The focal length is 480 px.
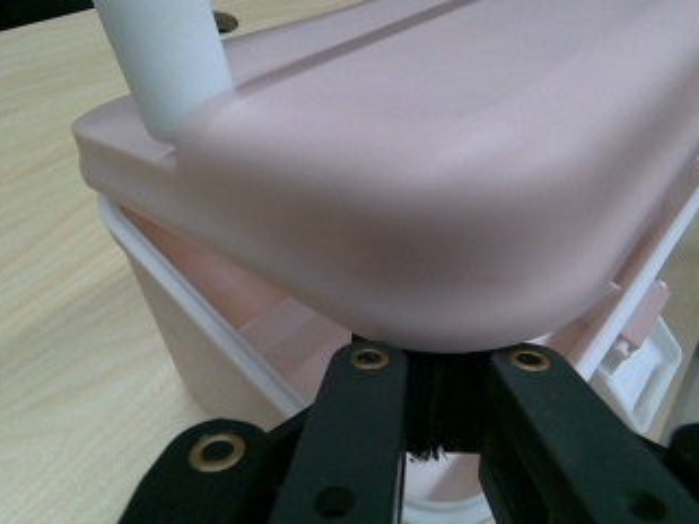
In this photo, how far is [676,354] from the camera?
29.0 centimetres

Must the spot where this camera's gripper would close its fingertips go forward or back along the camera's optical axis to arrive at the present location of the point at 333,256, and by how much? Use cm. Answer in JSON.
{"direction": "back", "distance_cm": 3.3}

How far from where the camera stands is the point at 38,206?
32.0cm

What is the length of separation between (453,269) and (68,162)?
35.6cm

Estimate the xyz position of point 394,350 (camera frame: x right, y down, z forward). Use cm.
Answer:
(0.7, 1.4, 7.6)

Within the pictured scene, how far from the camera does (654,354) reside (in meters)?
0.291

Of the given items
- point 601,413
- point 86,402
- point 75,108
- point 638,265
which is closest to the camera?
point 601,413

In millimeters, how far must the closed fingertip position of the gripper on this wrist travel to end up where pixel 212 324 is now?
53

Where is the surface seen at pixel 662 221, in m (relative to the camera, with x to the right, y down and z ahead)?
(0.127, -0.016, 0.183)

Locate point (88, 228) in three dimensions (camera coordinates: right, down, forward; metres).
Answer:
(-0.166, -0.022, 0.312)

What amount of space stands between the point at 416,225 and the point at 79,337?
0.254 m

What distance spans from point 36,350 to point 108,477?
83 millimetres

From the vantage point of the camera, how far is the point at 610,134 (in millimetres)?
79

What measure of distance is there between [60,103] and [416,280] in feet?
1.360

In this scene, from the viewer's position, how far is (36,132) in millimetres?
364

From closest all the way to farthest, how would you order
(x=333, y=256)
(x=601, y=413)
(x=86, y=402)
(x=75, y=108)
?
(x=601, y=413) < (x=333, y=256) < (x=86, y=402) < (x=75, y=108)

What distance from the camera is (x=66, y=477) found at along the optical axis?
0.728ft

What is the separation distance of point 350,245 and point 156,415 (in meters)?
0.208

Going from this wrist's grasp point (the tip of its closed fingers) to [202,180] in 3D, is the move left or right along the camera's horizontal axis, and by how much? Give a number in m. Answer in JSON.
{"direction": "left", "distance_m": 0.046}

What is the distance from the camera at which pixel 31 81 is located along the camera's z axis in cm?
40.1

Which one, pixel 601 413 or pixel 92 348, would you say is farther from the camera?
pixel 92 348

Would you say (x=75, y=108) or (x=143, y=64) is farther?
(x=75, y=108)

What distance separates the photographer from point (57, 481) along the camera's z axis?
0.723ft

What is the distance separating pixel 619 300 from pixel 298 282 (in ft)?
0.406

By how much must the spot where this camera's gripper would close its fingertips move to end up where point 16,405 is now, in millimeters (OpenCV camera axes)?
(-179, 62, 127)

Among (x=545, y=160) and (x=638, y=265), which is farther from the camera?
(x=638, y=265)

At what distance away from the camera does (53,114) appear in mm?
378
